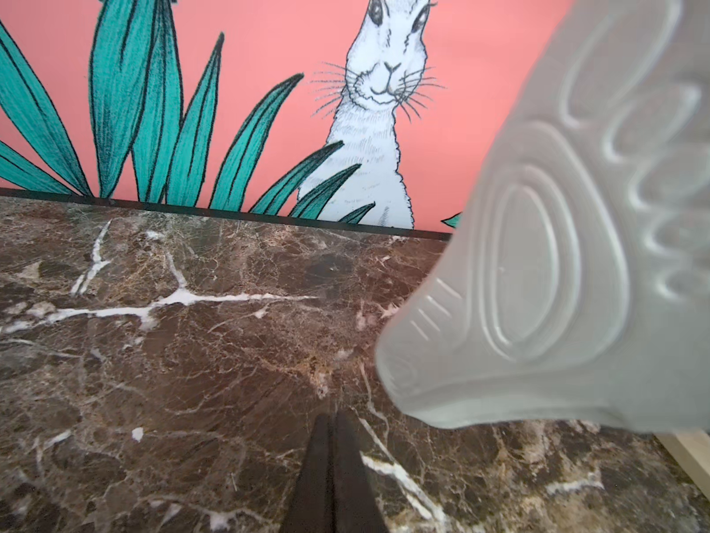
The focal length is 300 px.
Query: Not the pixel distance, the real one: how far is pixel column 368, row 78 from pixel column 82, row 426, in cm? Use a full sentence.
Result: Pixel column 368, row 78 and pixel column 82, row 426 are 28.9 centimeters apart.
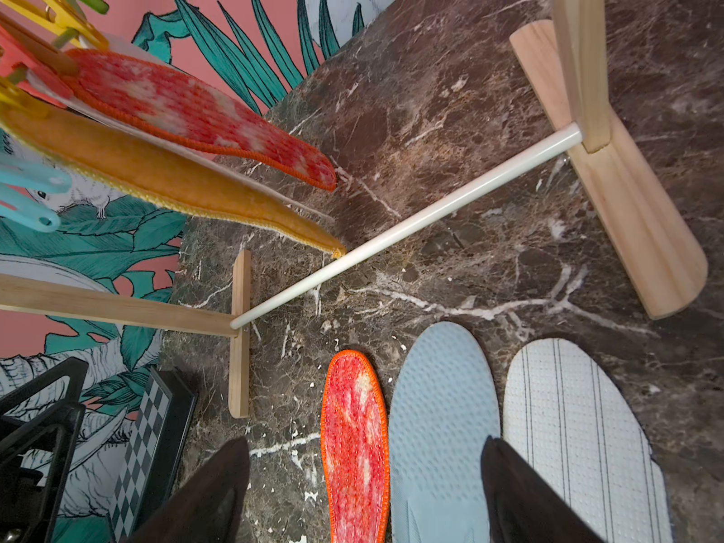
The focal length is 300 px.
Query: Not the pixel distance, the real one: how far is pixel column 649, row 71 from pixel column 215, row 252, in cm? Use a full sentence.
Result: Pixel column 649, row 71 and pixel column 215, row 252 are 58.5 centimeters apart.
